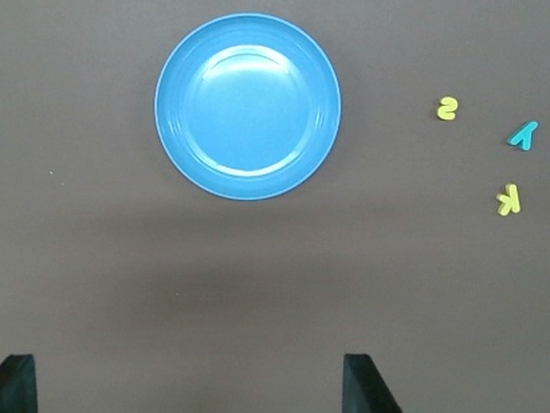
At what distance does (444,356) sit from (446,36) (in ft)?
1.212

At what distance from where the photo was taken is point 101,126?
22.08 inches

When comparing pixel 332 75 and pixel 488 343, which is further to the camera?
pixel 488 343

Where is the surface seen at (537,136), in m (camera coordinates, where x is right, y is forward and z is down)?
(0.289, 0.600, -0.079)

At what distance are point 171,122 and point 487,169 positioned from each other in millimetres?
356

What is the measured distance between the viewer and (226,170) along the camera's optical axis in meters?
0.574

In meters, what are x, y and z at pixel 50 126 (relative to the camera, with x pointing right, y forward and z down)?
(-0.252, 0.557, -0.089)

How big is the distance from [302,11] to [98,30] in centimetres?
22.2

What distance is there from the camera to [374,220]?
0.607m

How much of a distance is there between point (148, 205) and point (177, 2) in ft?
0.748

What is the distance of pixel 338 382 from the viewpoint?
64.7 centimetres

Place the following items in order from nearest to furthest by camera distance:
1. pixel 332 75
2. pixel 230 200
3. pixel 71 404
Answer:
pixel 332 75
pixel 230 200
pixel 71 404

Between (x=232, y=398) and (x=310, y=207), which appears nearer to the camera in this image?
(x=310, y=207)

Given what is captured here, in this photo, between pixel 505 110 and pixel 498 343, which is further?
pixel 498 343

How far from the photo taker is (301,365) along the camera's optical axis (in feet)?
2.098

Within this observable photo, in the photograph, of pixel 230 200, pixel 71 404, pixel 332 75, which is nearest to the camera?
pixel 332 75

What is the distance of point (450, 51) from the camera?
572mm

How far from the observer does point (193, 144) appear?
22.25 inches

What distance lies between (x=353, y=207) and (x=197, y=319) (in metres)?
0.224

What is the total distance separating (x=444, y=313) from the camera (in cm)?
63.8

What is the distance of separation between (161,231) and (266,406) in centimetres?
25.1

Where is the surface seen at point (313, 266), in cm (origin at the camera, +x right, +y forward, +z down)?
(4.3, 61.4, 6.8)

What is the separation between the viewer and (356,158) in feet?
1.937
